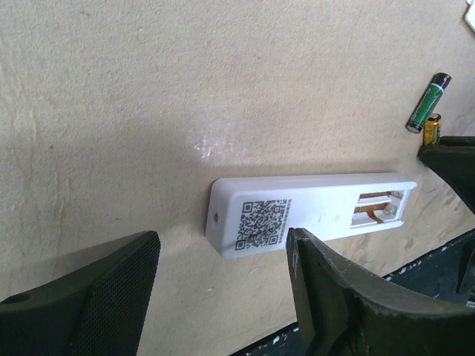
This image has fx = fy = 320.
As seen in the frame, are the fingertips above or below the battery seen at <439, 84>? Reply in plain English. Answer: The fingertips appear below the battery seen at <439, 84> in the frame.
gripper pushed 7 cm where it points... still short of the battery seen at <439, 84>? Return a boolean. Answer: true
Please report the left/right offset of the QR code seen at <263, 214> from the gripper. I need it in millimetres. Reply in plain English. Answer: The left/right displacement of the QR code seen at <263, 214> relative to the tool tip is 18 mm to the right.
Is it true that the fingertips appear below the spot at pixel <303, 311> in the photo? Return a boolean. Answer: False.
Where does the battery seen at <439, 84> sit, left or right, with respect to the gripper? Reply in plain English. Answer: To grasp the battery seen at <439, 84>, the jaws have to slide right.
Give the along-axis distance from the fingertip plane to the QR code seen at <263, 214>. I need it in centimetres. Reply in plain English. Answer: Measured along the approach axis, the fingertips are short of the QR code seen at <263, 214> by 1 cm.
